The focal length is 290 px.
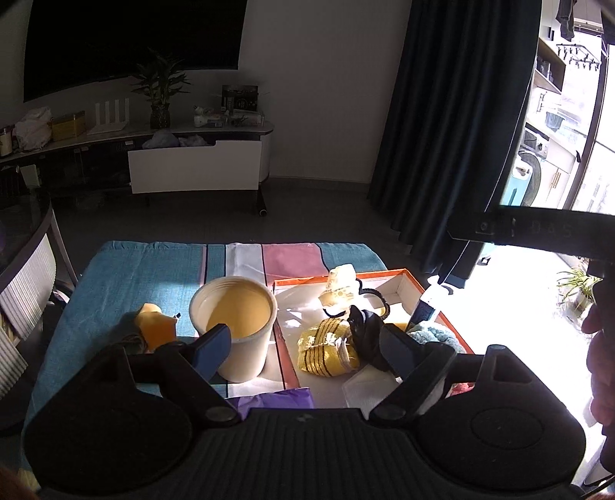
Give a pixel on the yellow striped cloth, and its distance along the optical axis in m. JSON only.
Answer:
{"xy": [327, 348], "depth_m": 0.309}

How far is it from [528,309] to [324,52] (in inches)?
68.34

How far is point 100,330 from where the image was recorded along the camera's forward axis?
319mm

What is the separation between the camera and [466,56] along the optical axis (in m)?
0.80

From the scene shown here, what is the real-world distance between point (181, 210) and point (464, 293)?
1.44m

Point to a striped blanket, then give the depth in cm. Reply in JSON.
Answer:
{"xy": [154, 265], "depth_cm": 44.7}

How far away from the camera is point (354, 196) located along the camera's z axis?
175.8cm

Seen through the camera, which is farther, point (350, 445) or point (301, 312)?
point (301, 312)

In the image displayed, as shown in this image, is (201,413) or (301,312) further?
(301,312)

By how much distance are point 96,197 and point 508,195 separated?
2.06 meters

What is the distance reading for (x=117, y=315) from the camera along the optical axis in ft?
1.14

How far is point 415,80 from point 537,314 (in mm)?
1364

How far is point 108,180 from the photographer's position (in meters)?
1.15

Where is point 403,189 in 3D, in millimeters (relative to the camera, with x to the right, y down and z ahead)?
(483, -367, 1345)

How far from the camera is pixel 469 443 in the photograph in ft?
0.14

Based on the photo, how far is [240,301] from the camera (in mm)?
304

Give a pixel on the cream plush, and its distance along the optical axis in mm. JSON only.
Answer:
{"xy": [340, 285], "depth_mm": 378}

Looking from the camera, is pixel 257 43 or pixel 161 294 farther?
pixel 257 43

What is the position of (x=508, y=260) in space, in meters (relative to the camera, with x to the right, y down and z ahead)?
(1.300, -0.016, 1.516)

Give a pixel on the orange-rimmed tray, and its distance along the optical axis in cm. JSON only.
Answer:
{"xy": [396, 290], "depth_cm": 47.2}

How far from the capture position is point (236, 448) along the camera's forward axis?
0.05 m
